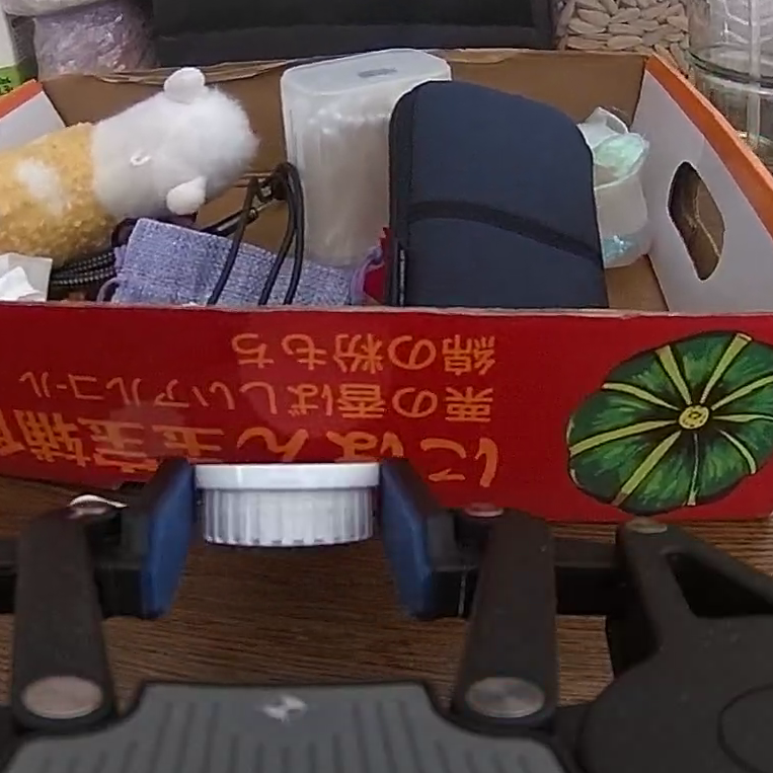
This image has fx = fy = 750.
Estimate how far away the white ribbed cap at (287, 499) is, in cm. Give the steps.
True size ~ 1.4 cm
Edge pixels: (287, 464), (288, 547)
Apparent size = sqrt((288 - 287)**2 + (547 - 464)**2) = 83 px
Depth = focal length * true size / apparent size = 750 * 1.4 / 83 = 12.7 cm
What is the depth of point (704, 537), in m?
0.174
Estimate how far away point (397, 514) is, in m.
0.112
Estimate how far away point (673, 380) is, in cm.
15.3
